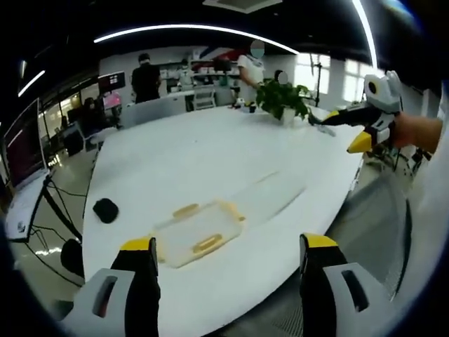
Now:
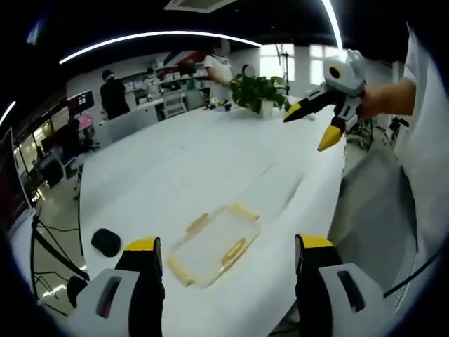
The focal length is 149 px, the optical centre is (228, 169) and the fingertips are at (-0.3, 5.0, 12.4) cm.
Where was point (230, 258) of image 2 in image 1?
[202, 249]
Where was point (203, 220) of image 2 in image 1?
[191, 209]
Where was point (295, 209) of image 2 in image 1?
[284, 220]
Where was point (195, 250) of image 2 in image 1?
[175, 234]
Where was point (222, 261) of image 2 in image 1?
[193, 249]
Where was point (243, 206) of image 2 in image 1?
[233, 206]
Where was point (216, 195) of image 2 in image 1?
[212, 190]
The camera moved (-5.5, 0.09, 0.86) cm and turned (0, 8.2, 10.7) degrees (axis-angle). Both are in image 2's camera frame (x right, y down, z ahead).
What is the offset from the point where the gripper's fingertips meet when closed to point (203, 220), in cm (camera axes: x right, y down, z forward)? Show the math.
In image 1: (191, 209)
Lens distortion: small
With the camera's turn undone = (191, 209) rotated by (0, -8.2, -10.7) degrees = (176, 219)
Parallax in x = 176 - 203 = -27 px
Pixels from centre = 176 - 228 = -52 px
Depth = (focal length · move right - pixels from centre · move ahead) / parallax = (149 · (-5.5) - (-52) · 0.86) / (-27) = (-819.5 - (-44.72)) / (-27) = -774.78 / (-27) = 28.7 cm
Right of the camera ≈ -5.1 cm
Down from the camera ≈ 10.3 cm
Offset = (right, down, depth) - fingertips = (-5.1, 10.3, 28.7) - (-0.3, 5.0, 12.4) = (-4.8, 5.3, 16.3) cm
Between the fingers? no
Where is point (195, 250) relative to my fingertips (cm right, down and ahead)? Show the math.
In image 1: (175, 234)
Lens distortion: large, but it mostly cancels out here
With the camera's turn undone = (175, 234) rotated by (0, -8.2, -10.7) degrees = (164, 249)
Parallax in x = 164 - 195 = -31 px
Pixels from centre = 164 - 228 = -64 px
Depth = (focal length · move right - pixels from centre · move ahead) / parallax = (149 · (-5.5) - (-64) · 0.86) / (-31) = (-819.5 - (-55.04)) / (-31) = -764.46 / (-31) = 24.7 cm
Right of the camera ≈ -6.2 cm
Down from the camera ≈ 15.4 cm
Offset = (right, down, depth) - fingertips = (-6.2, 15.4, 24.7) - (-0.3, 5.0, 12.4) = (-5.9, 10.4, 12.3) cm
Between the fingers? no
